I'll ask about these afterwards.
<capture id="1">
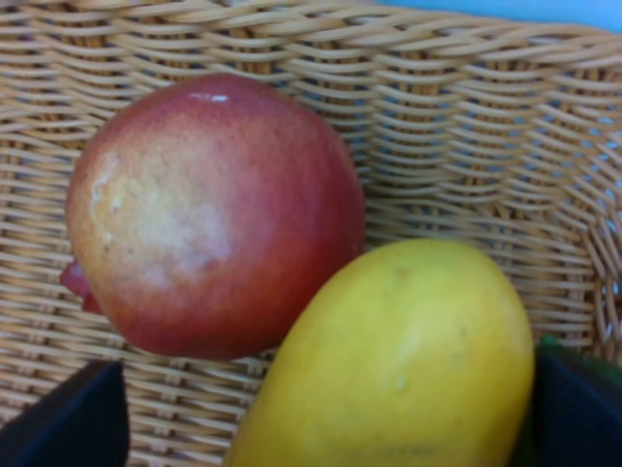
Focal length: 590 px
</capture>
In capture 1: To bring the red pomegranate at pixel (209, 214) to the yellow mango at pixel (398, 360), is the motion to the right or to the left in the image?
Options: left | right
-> right
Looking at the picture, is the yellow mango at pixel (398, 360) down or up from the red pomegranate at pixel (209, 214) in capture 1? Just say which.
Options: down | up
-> down
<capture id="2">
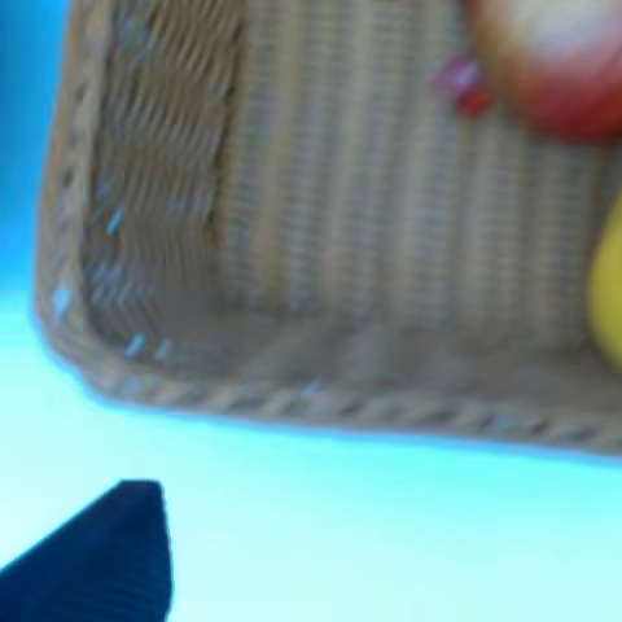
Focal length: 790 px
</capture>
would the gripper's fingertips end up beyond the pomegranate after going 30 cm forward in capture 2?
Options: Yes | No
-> Yes
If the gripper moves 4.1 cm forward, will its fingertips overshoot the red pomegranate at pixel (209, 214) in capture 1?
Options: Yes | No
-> Yes
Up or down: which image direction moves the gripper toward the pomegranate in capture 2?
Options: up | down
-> up
